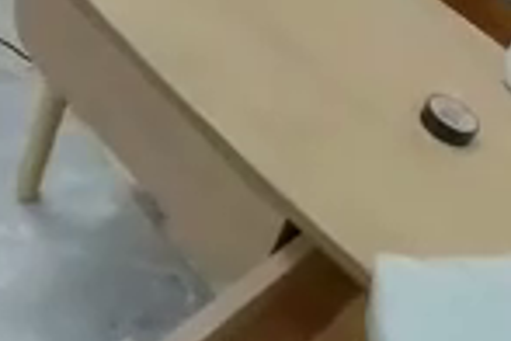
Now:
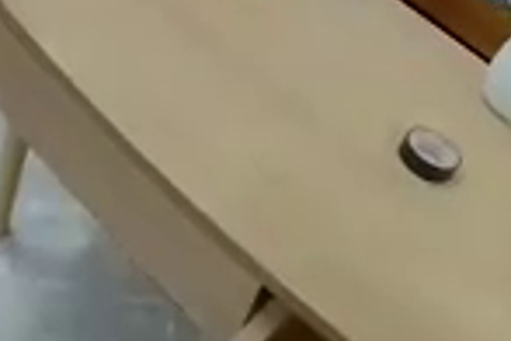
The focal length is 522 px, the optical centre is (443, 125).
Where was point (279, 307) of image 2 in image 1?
[304, 242]
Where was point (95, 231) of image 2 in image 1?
[123, 198]
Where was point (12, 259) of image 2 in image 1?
[39, 224]
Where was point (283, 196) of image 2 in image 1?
[310, 143]
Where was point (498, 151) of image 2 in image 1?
out of view
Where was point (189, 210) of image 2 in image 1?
[221, 148]
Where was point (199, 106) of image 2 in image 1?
[234, 60]
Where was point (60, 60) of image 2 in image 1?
[106, 12]
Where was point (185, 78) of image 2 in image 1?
[222, 36]
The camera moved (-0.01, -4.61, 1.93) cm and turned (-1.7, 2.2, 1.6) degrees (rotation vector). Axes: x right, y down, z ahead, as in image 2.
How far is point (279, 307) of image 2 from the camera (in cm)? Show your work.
In image 1: (304, 242)
Lens distortion: too large to triangulate
Estimated depth ≈ 33.8 cm
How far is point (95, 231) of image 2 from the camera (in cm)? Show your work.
In image 1: (123, 198)
Lens distortion: too large to triangulate
Estimated depth ≈ 70.6 cm
